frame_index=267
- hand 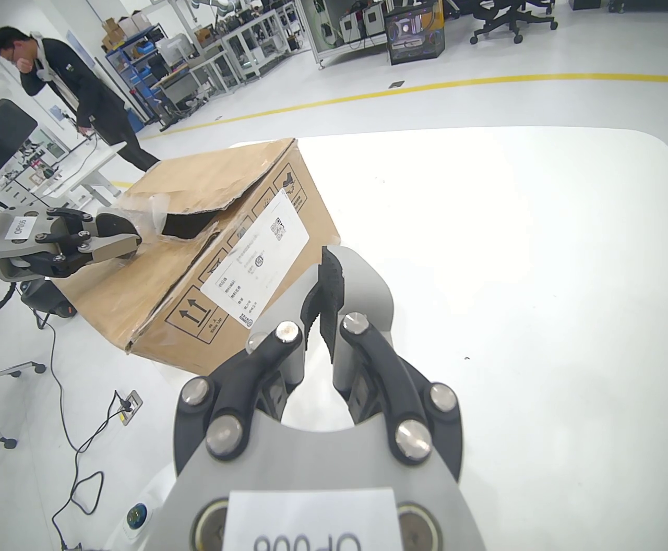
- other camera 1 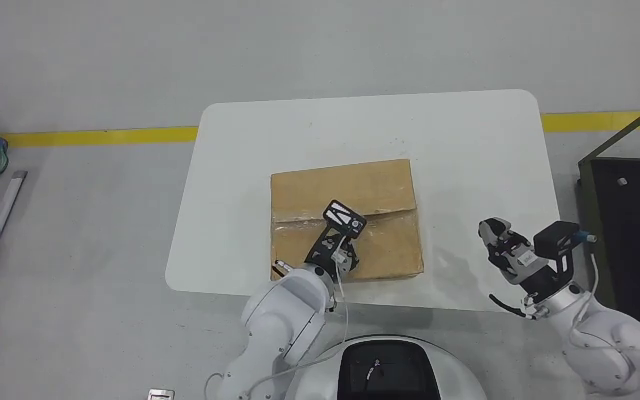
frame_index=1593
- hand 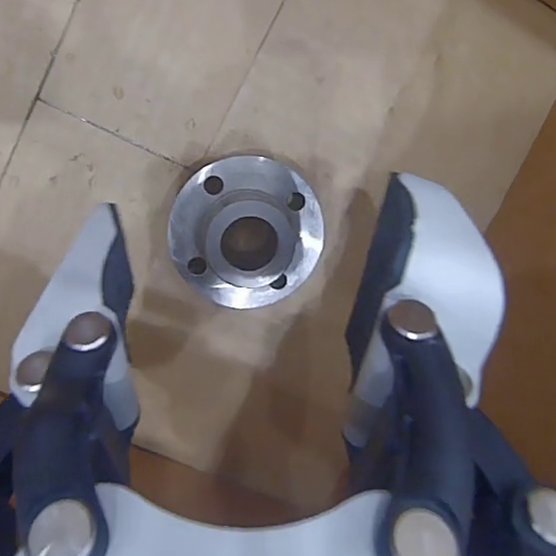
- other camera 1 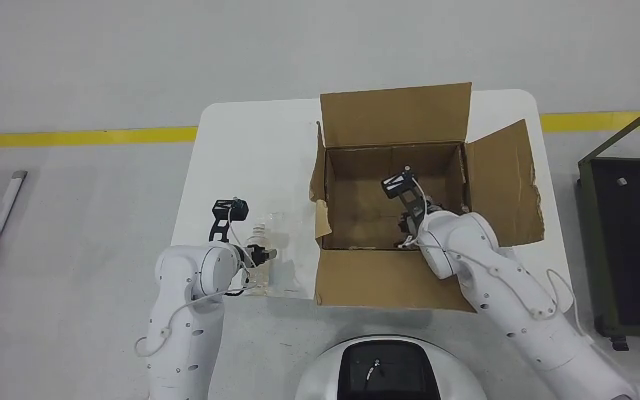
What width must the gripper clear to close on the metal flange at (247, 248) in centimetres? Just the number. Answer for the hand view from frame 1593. 5
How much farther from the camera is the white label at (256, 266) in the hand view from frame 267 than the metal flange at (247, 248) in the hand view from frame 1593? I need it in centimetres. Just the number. 7
